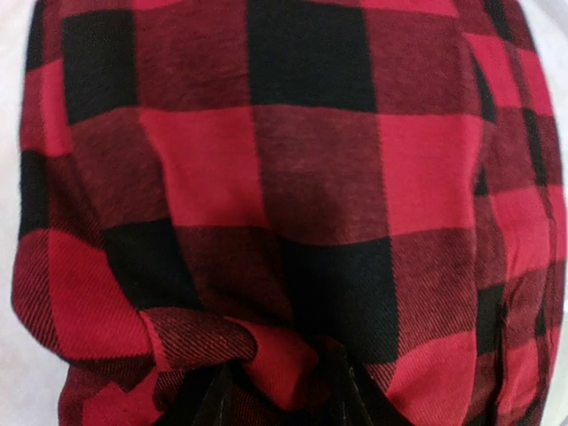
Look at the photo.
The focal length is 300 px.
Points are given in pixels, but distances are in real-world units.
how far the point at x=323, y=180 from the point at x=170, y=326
roughly 0.062 m

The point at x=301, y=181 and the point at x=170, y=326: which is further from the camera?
the point at x=301, y=181

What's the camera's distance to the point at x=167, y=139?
roughly 0.093 m

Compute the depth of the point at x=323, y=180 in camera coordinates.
roughly 0.094 m

